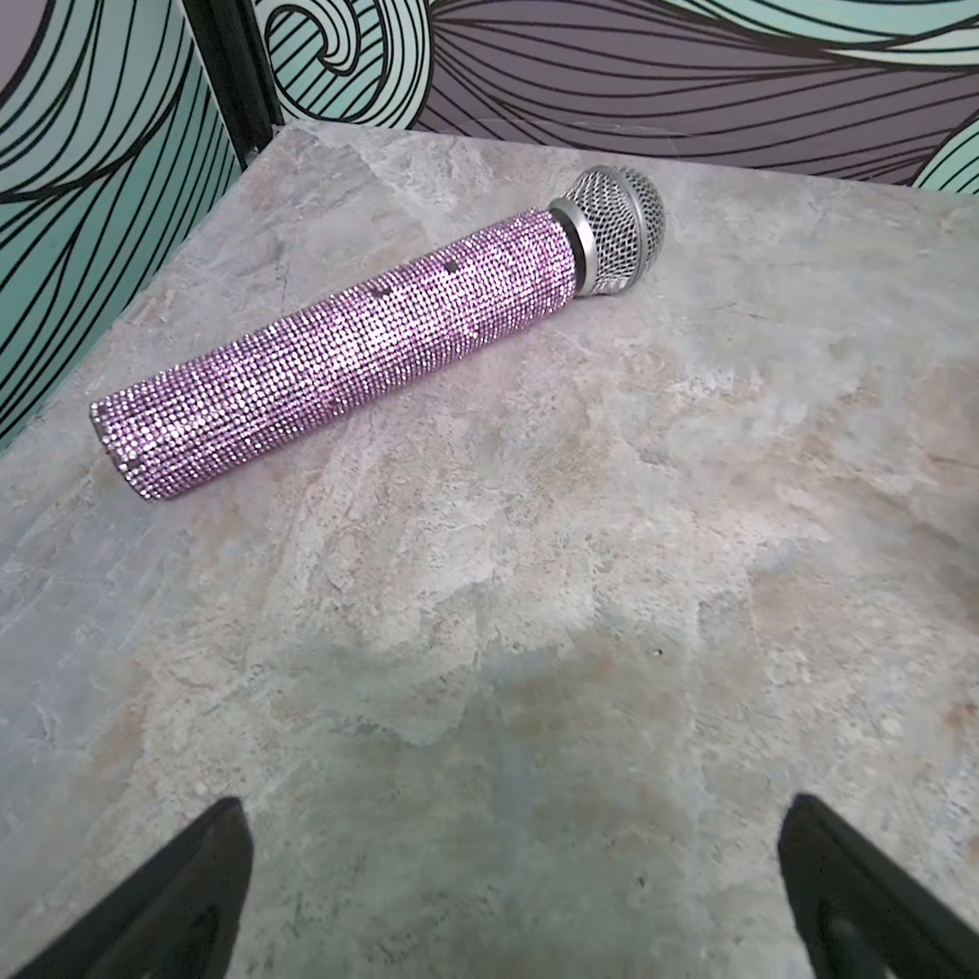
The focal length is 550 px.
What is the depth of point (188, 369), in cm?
18.6
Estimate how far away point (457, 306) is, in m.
0.213
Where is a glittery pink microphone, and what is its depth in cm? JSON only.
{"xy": [353, 356], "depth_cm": 20.2}
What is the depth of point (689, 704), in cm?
16.6
